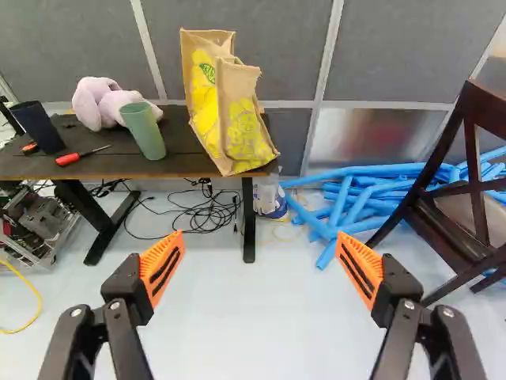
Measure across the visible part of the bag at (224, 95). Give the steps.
True size ~ 45.0 cm
Endpoints: (210, 30), (242, 173)
Apparent size = sqrt((242 - 210)**2 + (173 - 30)**2) = 147 px
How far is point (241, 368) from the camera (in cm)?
74.2
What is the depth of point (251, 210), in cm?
104.1
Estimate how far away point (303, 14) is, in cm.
83.5
